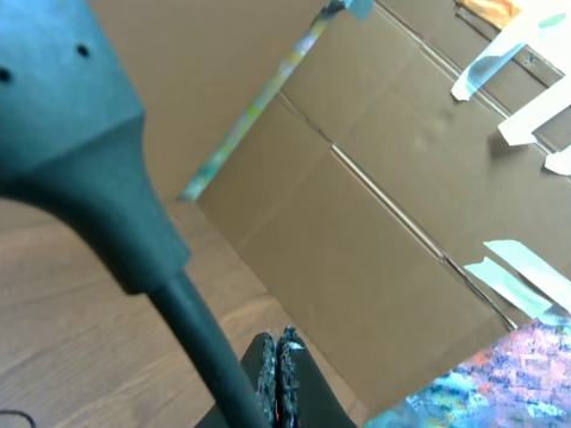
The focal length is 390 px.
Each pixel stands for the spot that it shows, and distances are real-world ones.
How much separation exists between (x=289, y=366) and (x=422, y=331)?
0.978 m

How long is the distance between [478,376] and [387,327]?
23.5 centimetres

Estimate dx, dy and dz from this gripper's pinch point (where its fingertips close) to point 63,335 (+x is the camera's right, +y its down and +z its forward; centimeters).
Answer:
(-38.7, 18.0, 57.4)

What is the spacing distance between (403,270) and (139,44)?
74.9 centimetres

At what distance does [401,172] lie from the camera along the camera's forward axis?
0.925 meters

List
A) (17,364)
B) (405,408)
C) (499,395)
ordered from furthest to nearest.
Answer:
(405,408) > (499,395) > (17,364)

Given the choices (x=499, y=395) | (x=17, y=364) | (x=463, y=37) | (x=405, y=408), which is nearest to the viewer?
(x=17, y=364)

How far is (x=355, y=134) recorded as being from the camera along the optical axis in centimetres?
96.4

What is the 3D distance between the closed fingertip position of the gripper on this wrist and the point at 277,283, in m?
1.042

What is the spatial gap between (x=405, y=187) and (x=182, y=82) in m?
0.553

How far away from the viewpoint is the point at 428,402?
0.991 metres

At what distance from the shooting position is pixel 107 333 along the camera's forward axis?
0.726 metres

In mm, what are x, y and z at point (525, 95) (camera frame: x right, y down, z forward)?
(493, -243, 792)

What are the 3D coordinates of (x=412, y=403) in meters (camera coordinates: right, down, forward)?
(0.333, 0.498, 1.011)

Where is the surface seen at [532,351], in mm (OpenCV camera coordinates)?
(549, 306, 857)

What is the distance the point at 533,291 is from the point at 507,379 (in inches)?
8.94

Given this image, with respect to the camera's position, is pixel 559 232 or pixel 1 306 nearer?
pixel 1 306

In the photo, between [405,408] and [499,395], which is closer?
[499,395]

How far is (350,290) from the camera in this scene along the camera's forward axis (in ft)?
3.366

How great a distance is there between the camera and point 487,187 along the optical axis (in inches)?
33.27

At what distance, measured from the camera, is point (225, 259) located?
3.656 feet

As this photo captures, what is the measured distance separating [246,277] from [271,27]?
65.7 centimetres

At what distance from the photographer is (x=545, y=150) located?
2.583ft

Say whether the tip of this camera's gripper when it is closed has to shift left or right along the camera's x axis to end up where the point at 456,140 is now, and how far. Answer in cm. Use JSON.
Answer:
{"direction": "right", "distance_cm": 38.2}

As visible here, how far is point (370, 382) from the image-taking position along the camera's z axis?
1043 millimetres

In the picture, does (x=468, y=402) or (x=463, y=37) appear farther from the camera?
(x=468, y=402)

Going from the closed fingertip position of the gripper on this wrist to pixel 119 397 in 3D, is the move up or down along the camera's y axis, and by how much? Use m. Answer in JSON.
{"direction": "down", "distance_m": 0.282}
